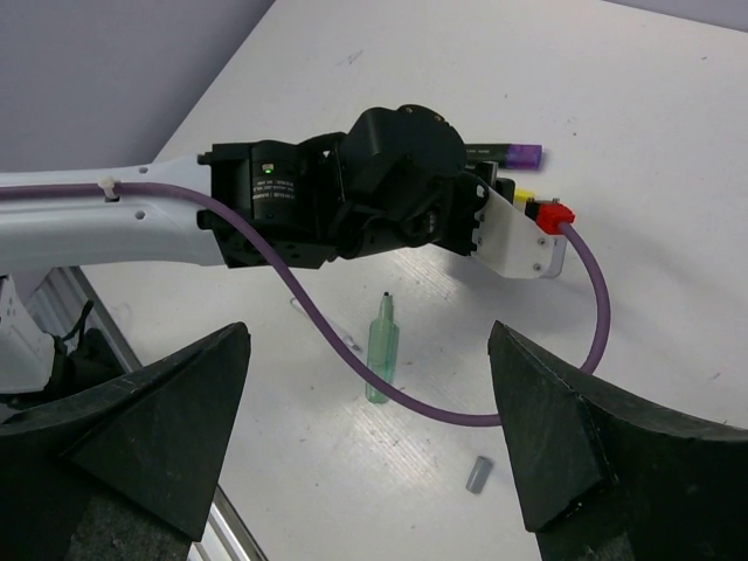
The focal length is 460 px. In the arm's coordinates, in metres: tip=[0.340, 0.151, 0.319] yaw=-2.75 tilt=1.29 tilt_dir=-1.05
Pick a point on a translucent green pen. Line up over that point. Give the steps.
Translucent green pen: at (382, 330)
Where the gripper would land: (523, 416)
Error right in the image: about -0.130 m
Error up in the image: about 0.091 m
Image right, in the arm's axes = (cos(yaw), sin(yaw)) = (cos(-2.75), sin(-2.75)) = (-0.924, -0.382)
Image up, in the arm's axes = (-sin(yaw), cos(yaw)) = (0.382, -0.924)
Move = error right * image right + error up * image up = -0.130 * (-0.924, -0.382) + 0.091 * (0.382, -0.924) = (0.155, -0.034) m
New position = tip + move = (0.340, 0.151) + (0.155, -0.034) = (0.495, 0.117) m
Distance to move = sqrt(0.155^2 + (-0.034)^2) = 0.159 m
Lined up before the move (within 0.02 m)? 0.159 >= 0.02, so no
